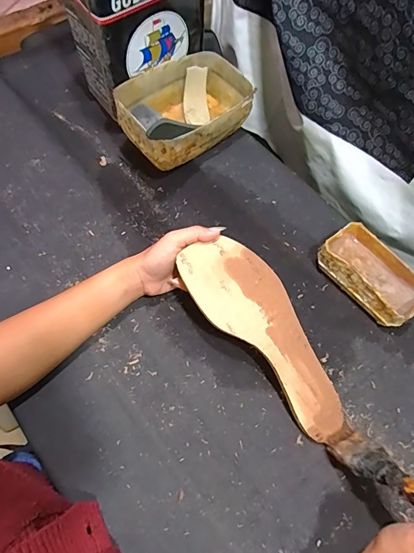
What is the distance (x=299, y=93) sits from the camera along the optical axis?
664mm

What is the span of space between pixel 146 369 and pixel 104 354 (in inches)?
1.97

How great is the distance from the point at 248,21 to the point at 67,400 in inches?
28.66

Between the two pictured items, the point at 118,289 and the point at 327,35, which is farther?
the point at 327,35

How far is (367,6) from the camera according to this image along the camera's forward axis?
53.0 cm

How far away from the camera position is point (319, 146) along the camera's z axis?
70.4 centimetres

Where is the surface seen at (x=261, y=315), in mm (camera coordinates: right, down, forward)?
(57, 41, 401)

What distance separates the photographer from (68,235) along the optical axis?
1.612 ft

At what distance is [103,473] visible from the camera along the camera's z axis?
37.1 cm

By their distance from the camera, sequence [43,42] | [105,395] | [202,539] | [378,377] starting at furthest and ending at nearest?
1. [43,42]
2. [378,377]
3. [105,395]
4. [202,539]

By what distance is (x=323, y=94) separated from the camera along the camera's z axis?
64.8cm

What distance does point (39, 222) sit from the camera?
1.645 feet

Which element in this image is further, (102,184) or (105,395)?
(102,184)

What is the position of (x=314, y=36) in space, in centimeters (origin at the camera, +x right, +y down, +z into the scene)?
(17.5, -39.0, 62.5)

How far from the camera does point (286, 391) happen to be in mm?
393

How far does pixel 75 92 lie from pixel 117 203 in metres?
0.26

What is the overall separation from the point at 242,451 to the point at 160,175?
398 millimetres

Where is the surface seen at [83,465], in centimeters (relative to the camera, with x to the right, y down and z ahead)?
(-11.9, 18.3, 37.2)

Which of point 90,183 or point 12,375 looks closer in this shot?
point 12,375

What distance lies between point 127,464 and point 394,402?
302 millimetres

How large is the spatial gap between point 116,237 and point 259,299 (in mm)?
206

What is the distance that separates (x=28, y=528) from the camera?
237 millimetres

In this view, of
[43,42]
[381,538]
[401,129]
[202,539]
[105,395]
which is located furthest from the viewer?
[43,42]
